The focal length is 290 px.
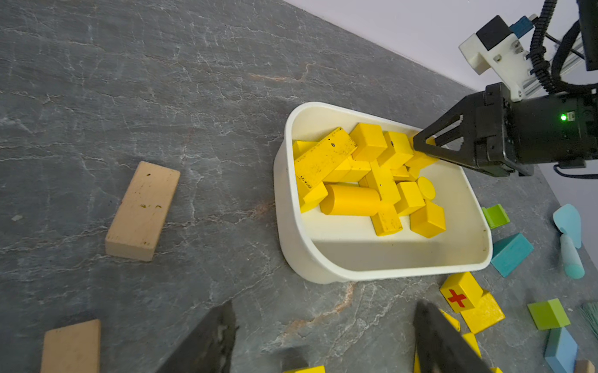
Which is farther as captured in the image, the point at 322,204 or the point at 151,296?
the point at 322,204

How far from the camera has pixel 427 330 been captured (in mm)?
86

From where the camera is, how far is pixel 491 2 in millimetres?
540

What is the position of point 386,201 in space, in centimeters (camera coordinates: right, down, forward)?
(10.0, 1.5, 32.6)

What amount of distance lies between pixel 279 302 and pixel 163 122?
0.617 ft

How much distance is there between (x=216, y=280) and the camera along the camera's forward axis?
0.801 ft

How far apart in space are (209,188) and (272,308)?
11.2 centimetres

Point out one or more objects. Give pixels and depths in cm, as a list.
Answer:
- white tub (289,233): 24.2 cm

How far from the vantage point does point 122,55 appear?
0.960 feet

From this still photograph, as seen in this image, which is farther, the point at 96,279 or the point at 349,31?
the point at 349,31

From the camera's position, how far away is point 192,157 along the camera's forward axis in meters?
0.279

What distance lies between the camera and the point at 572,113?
0.662 ft

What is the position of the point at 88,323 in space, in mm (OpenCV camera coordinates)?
(-123, 75, 189)

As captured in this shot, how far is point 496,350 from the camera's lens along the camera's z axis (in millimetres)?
342

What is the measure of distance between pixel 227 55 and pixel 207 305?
0.267 meters

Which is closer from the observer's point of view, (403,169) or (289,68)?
(403,169)

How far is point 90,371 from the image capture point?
181 millimetres

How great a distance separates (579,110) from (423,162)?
15.9cm
